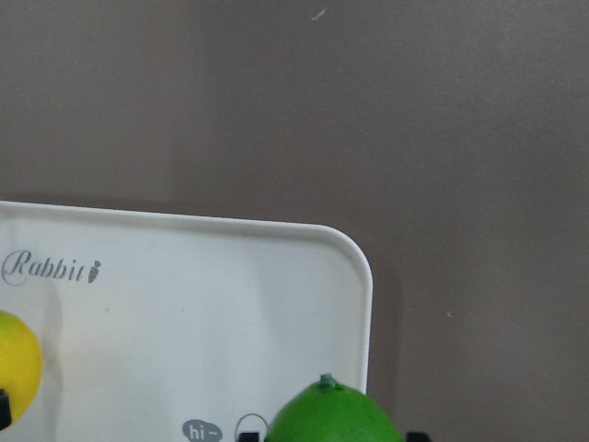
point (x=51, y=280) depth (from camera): 12 inches
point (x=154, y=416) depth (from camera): 11 inches
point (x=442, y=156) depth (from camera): 10 inches
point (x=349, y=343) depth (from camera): 10 inches
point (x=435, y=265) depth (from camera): 10 inches
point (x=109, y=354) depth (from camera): 12 inches
